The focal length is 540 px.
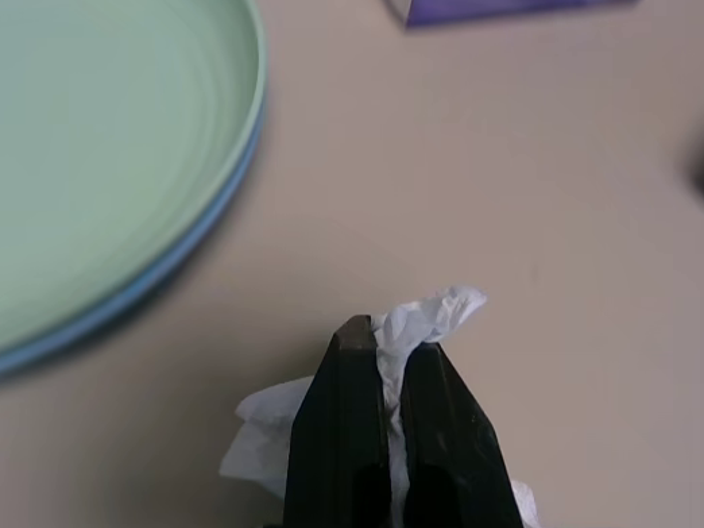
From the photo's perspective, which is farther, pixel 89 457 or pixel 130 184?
pixel 130 184

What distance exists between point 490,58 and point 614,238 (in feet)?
0.291

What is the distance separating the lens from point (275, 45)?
0.207 m

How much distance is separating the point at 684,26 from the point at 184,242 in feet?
0.788

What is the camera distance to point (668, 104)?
8.50 inches

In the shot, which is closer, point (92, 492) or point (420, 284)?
point (92, 492)

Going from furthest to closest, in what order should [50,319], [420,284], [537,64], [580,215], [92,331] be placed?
[537,64] → [580,215] → [420,284] → [92,331] → [50,319]

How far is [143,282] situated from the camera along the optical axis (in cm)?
13.3

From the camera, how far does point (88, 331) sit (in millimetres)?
143

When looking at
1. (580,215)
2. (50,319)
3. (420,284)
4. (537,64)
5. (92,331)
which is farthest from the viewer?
(537,64)

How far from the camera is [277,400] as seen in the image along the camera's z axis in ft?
0.410

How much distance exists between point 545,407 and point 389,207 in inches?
3.03

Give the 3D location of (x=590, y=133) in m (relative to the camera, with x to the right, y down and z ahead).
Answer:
(0.089, -0.049, 0.203)

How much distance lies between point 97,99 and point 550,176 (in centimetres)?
15.9

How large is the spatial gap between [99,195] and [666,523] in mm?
182

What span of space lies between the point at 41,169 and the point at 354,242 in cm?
10.0

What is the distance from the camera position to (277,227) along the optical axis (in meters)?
0.167

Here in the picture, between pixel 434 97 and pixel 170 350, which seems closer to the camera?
pixel 170 350

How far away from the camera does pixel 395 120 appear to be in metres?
0.195

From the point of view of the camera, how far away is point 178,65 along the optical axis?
18.2cm

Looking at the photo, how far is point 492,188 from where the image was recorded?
185mm

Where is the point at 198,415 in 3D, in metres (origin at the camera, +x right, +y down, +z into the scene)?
(-0.040, 0.040, 0.136)

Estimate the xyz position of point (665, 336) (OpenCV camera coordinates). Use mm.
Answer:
(96, 22, 164)
